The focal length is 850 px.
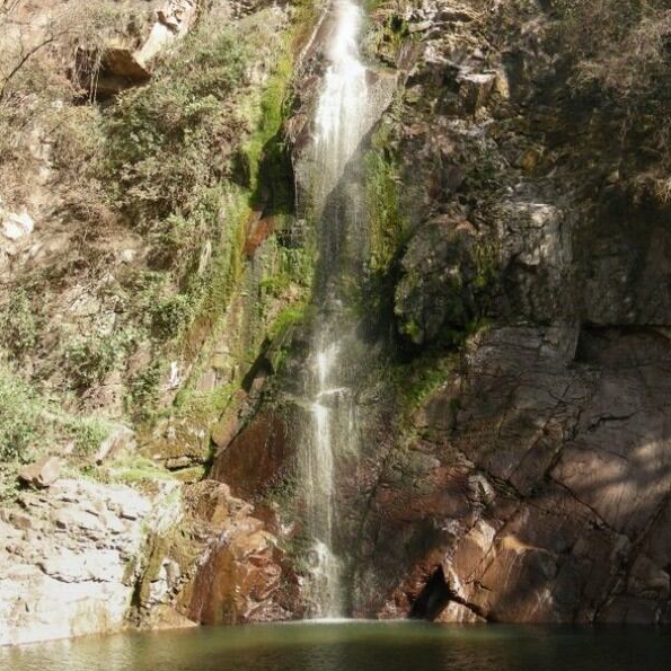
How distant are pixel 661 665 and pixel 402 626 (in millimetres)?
4565

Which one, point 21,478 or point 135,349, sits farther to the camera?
point 135,349

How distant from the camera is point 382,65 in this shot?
2115 cm

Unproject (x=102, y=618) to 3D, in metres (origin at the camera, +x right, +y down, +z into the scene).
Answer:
(-3.69, 4.48, 13.44)

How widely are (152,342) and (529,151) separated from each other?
9419 millimetres

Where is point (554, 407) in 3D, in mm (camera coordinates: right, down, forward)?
(4043, 1334, 15713)

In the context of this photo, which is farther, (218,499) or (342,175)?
(342,175)

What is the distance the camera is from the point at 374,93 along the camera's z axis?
2022cm

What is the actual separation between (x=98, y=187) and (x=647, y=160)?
42.5 ft

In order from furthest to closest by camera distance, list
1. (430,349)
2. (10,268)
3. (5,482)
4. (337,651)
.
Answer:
(10,268) > (430,349) > (5,482) > (337,651)

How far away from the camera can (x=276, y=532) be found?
15.5 m

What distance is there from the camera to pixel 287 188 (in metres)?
19.5

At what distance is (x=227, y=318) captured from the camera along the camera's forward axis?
18514mm

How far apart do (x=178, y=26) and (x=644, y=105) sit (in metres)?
13.6

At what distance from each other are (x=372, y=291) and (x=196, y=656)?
29.2ft

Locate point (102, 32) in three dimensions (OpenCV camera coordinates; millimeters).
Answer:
(-6453, -8386, 23501)

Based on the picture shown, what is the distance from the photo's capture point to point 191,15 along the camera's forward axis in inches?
982

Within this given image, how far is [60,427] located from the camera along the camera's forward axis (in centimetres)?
1586

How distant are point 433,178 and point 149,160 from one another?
7.32m

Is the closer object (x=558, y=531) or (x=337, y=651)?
(x=337, y=651)

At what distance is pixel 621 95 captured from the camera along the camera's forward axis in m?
17.8

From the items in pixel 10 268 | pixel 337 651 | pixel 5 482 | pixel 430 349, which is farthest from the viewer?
pixel 10 268

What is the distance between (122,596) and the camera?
13.8m
